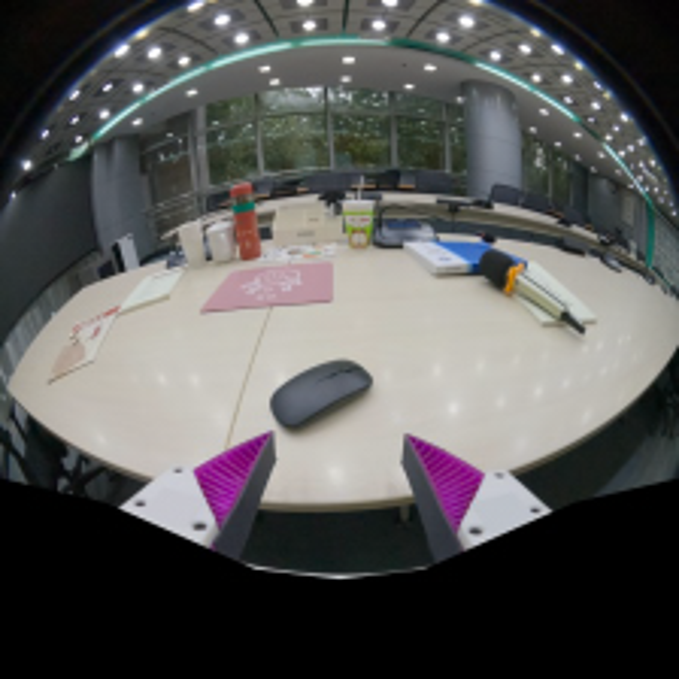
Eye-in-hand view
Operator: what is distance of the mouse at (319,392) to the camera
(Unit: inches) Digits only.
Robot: 10.2
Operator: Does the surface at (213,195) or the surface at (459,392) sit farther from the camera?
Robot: surface at (213,195)
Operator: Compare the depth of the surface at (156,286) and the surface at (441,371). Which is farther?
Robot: surface at (156,286)
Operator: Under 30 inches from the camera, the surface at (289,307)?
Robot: yes
